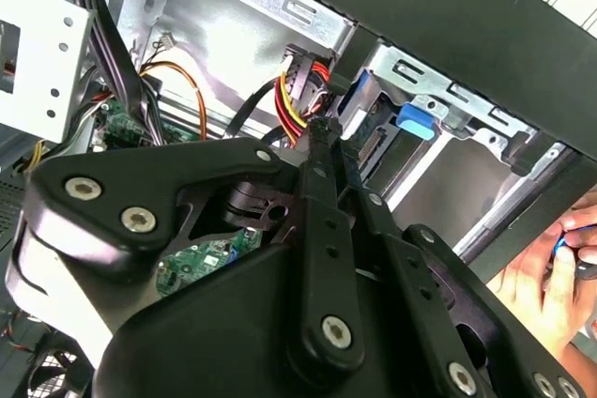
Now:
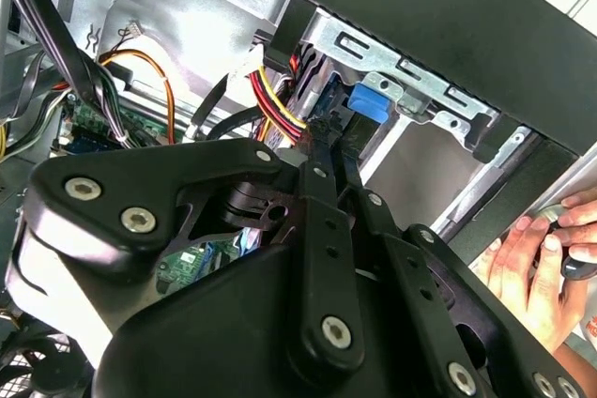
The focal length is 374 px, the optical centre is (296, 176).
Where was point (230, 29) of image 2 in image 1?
[258, 41]
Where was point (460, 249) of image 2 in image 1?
[494, 255]
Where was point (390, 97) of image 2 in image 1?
[435, 116]
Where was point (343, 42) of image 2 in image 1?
[400, 69]
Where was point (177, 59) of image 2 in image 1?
[207, 69]
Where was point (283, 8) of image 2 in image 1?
[347, 38]
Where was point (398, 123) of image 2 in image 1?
[439, 139]
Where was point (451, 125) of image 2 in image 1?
[490, 141]
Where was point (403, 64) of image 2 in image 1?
[453, 88]
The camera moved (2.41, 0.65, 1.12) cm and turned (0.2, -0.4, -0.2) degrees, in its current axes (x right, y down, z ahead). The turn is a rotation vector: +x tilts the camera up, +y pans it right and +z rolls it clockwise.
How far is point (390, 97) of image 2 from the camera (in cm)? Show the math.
In image 1: (435, 116)
Lens distortion: small
With the camera's turn undone = (435, 116) rotated by (-0.2, 0.4, 0.2) degrees = (438, 118)
Shift in x = 438 - 390 = 48 px
Pixels from centre = 438 - 296 = 142 px
Depth = (focal length * move right - pixels from centre * move ahead) / shift = (374 * 2.41 - 142 * 1.12) / 48 = (901.34 - 159.04) / 48 = 742.3 / 48 = 15.5 cm
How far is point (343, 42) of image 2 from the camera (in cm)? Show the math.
In image 1: (400, 69)
Lens distortion: small
With the camera's turn undone = (400, 69) rotated by (-0.2, 0.4, 0.2) degrees = (403, 71)
Shift in x = 403 - 343 = 60 px
Pixels from centre = 403 - 296 = 107 px
Depth = (focal length * move right - pixels from centre * move ahead) / shift = (374 * 2.41 - 107 * 1.12) / 60 = (901.34 - 119.84) / 60 = 781.5 / 60 = 13.0 cm
